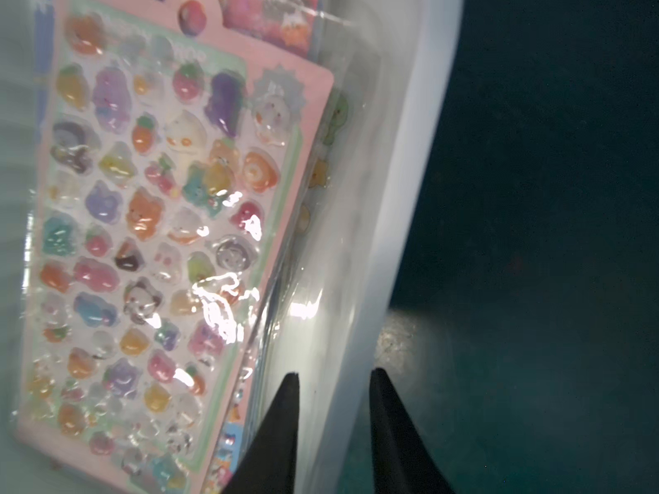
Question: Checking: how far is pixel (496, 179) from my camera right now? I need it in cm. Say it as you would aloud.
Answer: eleven centimetres

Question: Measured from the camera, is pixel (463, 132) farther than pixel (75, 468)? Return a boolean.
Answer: false

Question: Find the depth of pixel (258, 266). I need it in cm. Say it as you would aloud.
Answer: eleven centimetres

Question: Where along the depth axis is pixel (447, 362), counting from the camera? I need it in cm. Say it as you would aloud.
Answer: thirteen centimetres

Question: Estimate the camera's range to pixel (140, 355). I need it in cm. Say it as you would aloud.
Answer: twelve centimetres

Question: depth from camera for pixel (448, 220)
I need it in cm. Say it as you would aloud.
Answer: eleven centimetres

